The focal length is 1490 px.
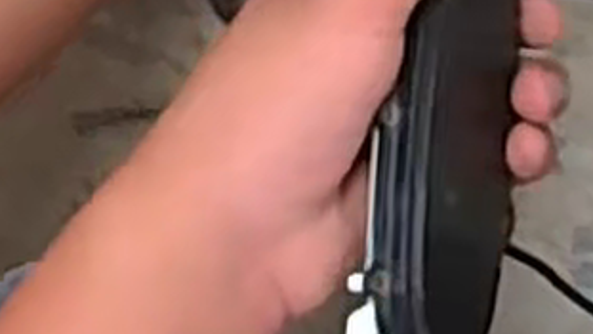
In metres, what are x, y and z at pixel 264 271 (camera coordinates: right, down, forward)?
(-0.008, 0.027, 0.384)

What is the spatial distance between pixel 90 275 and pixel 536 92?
0.135 m

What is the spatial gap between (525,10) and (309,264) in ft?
0.343

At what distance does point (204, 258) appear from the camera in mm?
378

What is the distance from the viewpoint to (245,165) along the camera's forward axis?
0.379 metres

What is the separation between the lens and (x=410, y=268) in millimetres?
390

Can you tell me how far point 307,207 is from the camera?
0.385 metres

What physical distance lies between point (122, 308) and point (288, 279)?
1.73 inches

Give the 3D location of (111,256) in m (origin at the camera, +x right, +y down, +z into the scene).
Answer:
(-0.046, 0.022, 0.376)

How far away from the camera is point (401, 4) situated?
38.1 centimetres

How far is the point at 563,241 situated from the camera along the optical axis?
2.043 feet

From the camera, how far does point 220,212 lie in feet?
1.240

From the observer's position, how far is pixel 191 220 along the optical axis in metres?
0.377

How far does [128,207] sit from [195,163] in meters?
0.020

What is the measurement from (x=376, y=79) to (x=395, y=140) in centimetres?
1.9

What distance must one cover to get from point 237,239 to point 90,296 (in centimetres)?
3.9

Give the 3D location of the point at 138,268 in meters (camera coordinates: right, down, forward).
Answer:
(-0.039, 0.025, 0.375)

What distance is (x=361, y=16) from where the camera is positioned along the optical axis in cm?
38.0
